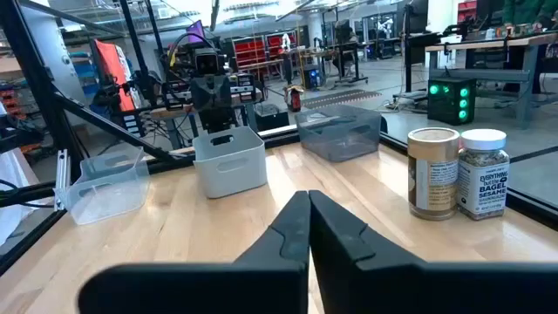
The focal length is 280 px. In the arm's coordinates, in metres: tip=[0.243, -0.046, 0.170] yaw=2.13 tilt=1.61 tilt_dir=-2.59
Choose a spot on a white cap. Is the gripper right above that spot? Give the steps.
White cap: pixel (481, 139)
Where the gripper would land: below the picture
Offset right in the picture ≈ 0.217 m
Offset up in the picture ≈ 0.217 m
Picture right, in the arm's axes = (cos(yaw), sin(yaw)) = (cos(2.13), sin(2.13)) = (-0.531, 0.848)
Picture up, in the arm's axes = (-sin(yaw), cos(yaw)) = (-0.848, -0.531)
Move = offset right * picture right + offset up * picture up = 0.217 * (-0.531, 0.848) + 0.217 * (-0.848, -0.531) = (-0.299, 0.069) m
Goal = tip + move = (0.243, -0.046) + (-0.299, 0.069) = (-0.056, 0.023) m
Distance to move = sqrt((-0.299)^2 + 0.069^2) = 0.307 m
Lined up (within 0.02 m)? 0.307 >= 0.02, so no
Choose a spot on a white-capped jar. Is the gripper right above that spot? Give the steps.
White-capped jar: pixel (483, 156)
Where the gripper would land: below the picture
Offset right in the picture ≈ 0.221 m
Offset up in the picture ≈ 0.218 m
Picture right, in the arm's axes = (cos(yaw), sin(yaw)) = (cos(2.13), sin(2.13)) = (-0.531, 0.848)
Picture up, in the arm's axes = (-sin(yaw), cos(yaw)) = (-0.848, -0.531)
Move = offset right * picture right + offset up * picture up = 0.221 * (-0.531, 0.848) + 0.218 * (-0.848, -0.531) = (-0.302, 0.072) m
Goal = tip + move = (0.243, -0.046) + (-0.302, 0.072) = (-0.059, 0.026) m
Distance to move = sqrt((-0.302)^2 + 0.072^2) = 0.310 m
Lined up (within 0.02 m)? 0.310 >= 0.02, so no
